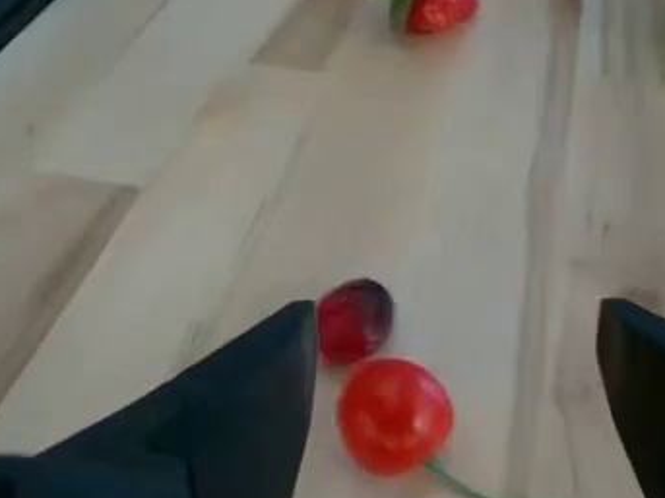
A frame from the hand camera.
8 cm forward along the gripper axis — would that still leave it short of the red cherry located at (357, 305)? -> No.
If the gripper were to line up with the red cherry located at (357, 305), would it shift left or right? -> Left!
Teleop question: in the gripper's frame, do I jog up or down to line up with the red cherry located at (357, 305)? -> Down.
